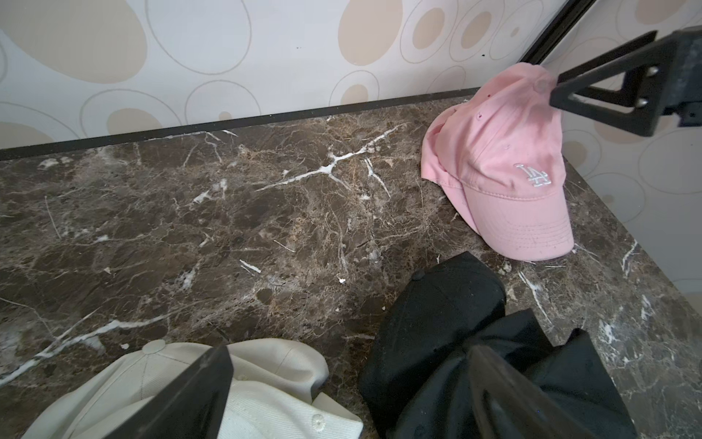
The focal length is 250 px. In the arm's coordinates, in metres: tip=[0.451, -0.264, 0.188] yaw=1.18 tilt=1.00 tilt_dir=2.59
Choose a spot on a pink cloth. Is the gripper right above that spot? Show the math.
Pink cloth: at (491, 147)
Spot straight below the gripper: (311, 362)
Gap right in the picture: about 0.211 m
Gap up in the picture: about 0.229 m
Picture right, in the arm's axes = (cos(yaw), sin(yaw)) = (cos(1.18), sin(1.18)) = (0.381, 0.925)
Picture up, in the arm's axes = (-sin(yaw), cos(yaw)) = (-0.925, 0.381)
Move = gap right * picture right + gap up * picture up = 0.211 * (0.381, 0.925) + 0.229 * (-0.925, 0.381) = (-0.131, 0.282) m
Goal = tip + move = (0.451, -0.264) + (-0.131, 0.282) = (0.320, 0.018) m
Length of the move = sqrt((-0.131)^2 + 0.282^2) = 0.311 m
Lined up (within 0.02 m)? 0.311 >= 0.02, so no
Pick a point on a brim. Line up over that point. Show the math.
Brim: at (525, 229)
Spot straight below the gripper: (311, 362)
Gap right in the picture: about 0.271 m
Gap up in the picture: about 0.144 m
Picture right, in the arm's axes = (cos(yaw), sin(yaw)) = (cos(1.18), sin(1.18)) = (0.381, 0.925)
Picture up, in the arm's axes = (-sin(yaw), cos(yaw)) = (-0.925, 0.381)
Move = gap right * picture right + gap up * picture up = 0.271 * (0.381, 0.925) + 0.144 * (-0.925, 0.381) = (-0.030, 0.306) m
Goal = tip + move = (0.451, -0.264) + (-0.030, 0.306) = (0.421, 0.042) m
Length of the move = sqrt((-0.030)^2 + 0.306^2) = 0.307 m
Already lined up (within 0.02 m)? 0.307 >= 0.02, so no
